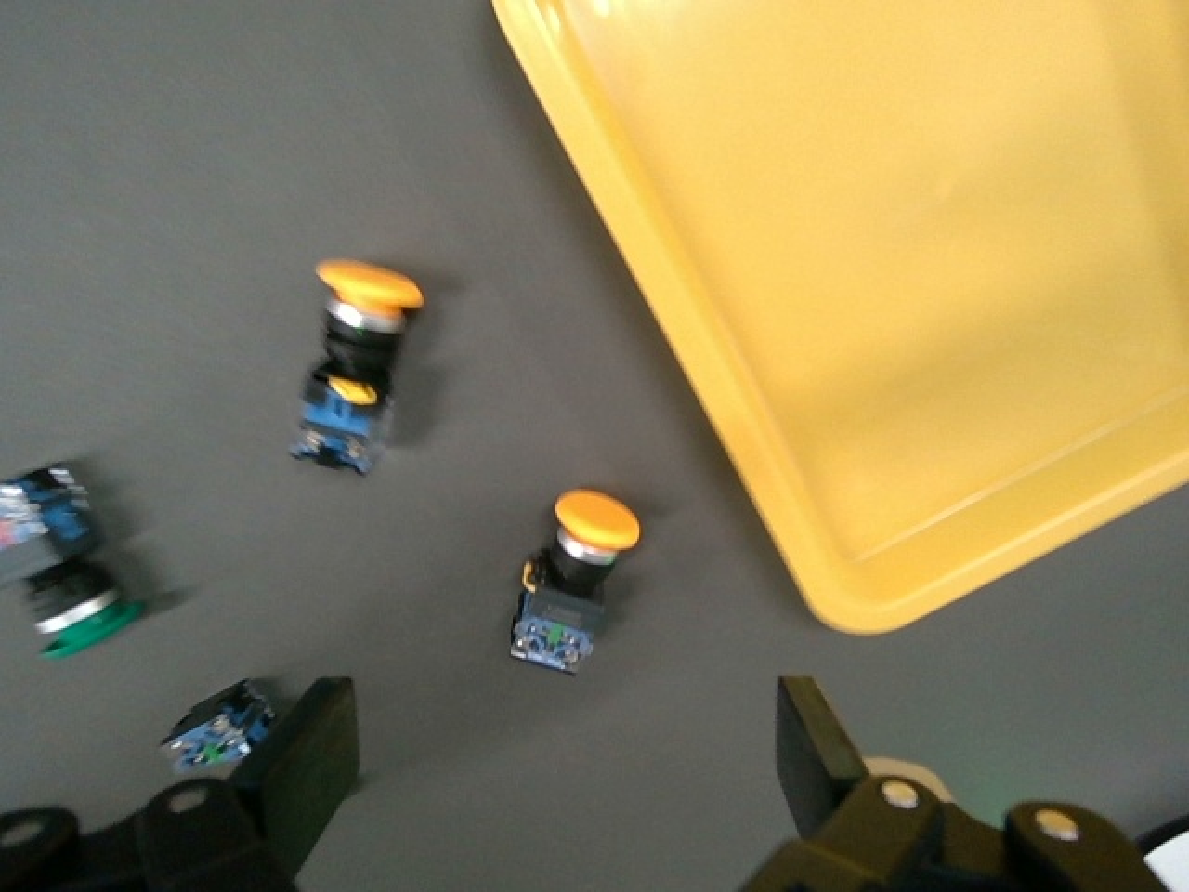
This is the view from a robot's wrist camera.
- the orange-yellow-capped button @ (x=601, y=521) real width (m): 0.039
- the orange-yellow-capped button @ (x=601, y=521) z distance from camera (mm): 315
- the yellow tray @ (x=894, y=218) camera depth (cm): 30.1
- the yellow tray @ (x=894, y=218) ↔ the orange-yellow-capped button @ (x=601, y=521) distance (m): 0.179
